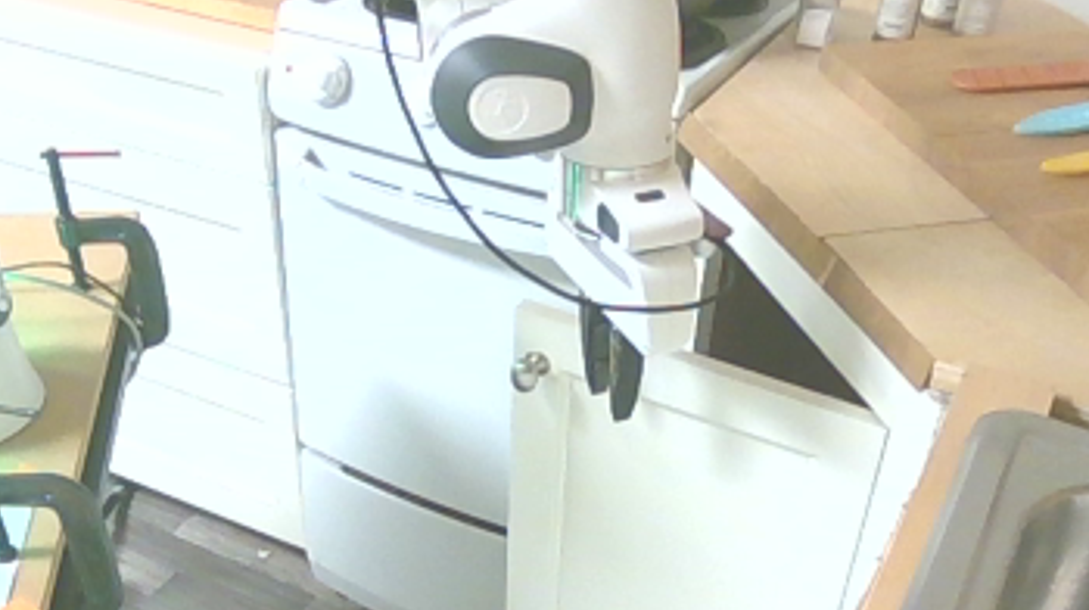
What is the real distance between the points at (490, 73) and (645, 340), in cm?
21.6
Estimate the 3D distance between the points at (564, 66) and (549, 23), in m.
0.032
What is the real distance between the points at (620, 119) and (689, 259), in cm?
10.8
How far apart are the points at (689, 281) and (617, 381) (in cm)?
13.2
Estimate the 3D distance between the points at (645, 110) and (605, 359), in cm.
23.4
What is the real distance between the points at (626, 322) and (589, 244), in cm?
8.2
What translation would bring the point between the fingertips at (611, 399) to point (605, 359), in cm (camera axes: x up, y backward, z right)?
3.3, 0.3, -0.5
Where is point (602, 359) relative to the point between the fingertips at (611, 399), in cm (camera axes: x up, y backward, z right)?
3.3, 0.5, -0.8
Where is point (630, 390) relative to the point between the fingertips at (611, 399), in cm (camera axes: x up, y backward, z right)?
0.6, 3.3, 1.3
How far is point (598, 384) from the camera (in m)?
1.027
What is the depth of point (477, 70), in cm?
80.5
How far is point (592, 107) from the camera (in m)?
0.832
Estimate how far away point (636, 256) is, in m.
0.858
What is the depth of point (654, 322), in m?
0.871
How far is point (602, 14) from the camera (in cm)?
81.1
